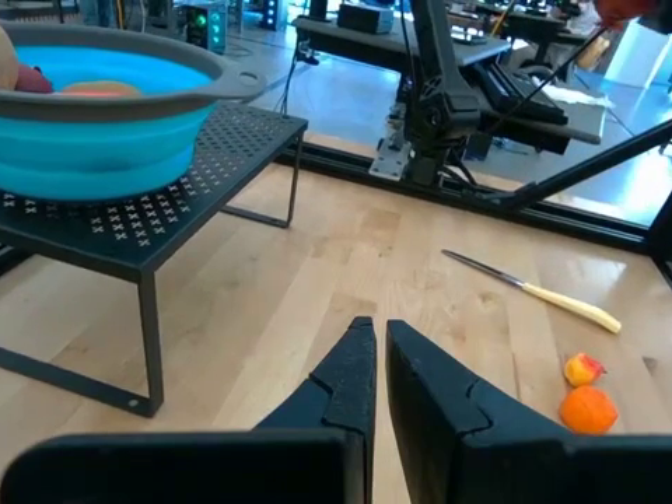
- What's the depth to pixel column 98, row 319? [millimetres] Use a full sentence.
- Pixel column 98, row 319 sits 392 mm from the camera.
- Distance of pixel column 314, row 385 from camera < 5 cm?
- Nope
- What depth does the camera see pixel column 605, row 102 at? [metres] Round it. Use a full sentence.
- Relative to the camera, pixel column 605, row 102 sits at a depth of 1.25 m.
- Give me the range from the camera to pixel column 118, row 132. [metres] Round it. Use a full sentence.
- The depth of pixel column 118, row 132 is 0.25 m.
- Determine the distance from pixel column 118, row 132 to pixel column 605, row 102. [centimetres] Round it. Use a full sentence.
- A straight line from pixel column 118, row 132 to pixel column 605, row 102 would be 137 cm long.
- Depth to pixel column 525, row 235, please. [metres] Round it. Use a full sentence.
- Relative to the camera, pixel column 525, row 235 sits at a depth of 0.66 m.
